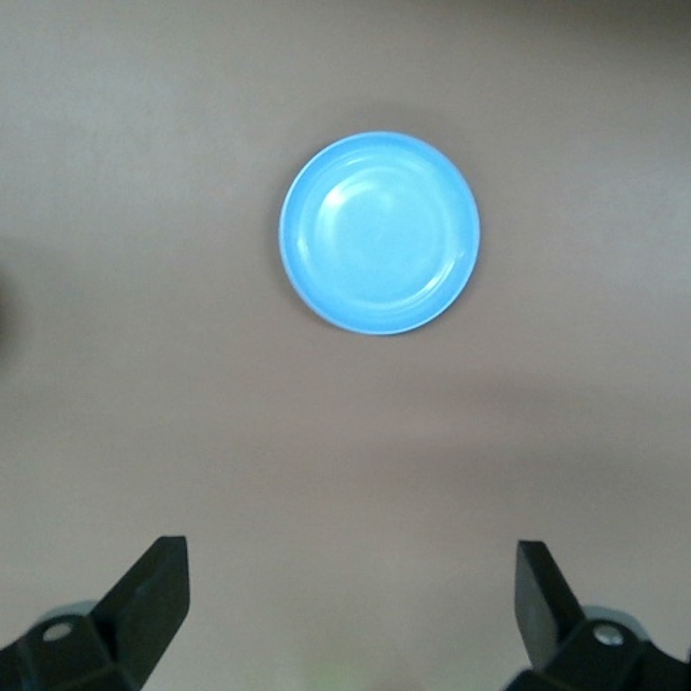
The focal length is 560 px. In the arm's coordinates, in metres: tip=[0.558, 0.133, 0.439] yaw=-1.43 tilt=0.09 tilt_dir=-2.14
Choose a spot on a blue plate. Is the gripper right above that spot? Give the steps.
Blue plate: pixel (379, 233)
Going straight down, the gripper lands at: (351, 332)
Gap right in the picture ≈ 0.032 m
Gap up in the picture ≈ 0.103 m
Picture right, in the arm's axes = (cos(yaw), sin(yaw)) = (cos(-1.43), sin(-1.43)) = (0.140, -0.990)
Picture up, in the arm's axes = (-sin(yaw), cos(yaw)) = (0.990, 0.140)
Move = gap right * picture right + gap up * picture up = 0.032 * (0.140, -0.990) + 0.103 * (0.990, 0.140) = (0.106, -0.017) m
Goal = tip + move = (0.558, 0.133) + (0.106, -0.017) = (0.664, 0.116) m
Distance to move = sqrt(0.106^2 + (-0.017)^2) = 0.107 m
Lined up (within 0.02 m)? 0.107 >= 0.02, so no
